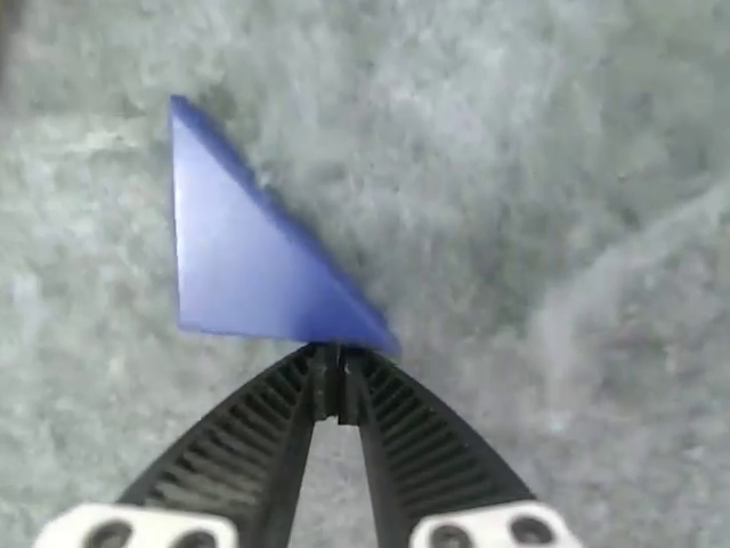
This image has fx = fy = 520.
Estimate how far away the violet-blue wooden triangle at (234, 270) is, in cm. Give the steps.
Real size: about 3.6 cm
Edges: (179, 321), (294, 216)
Apparent size = sqrt((294 - 179)^2 + (321 - 216)^2) = 156 px
Distance = focal length * real size / apparent size = 520 * 3.6 / 156 = 12.0 cm
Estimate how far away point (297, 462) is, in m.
0.102
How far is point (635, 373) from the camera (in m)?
0.129
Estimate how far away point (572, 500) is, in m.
0.142
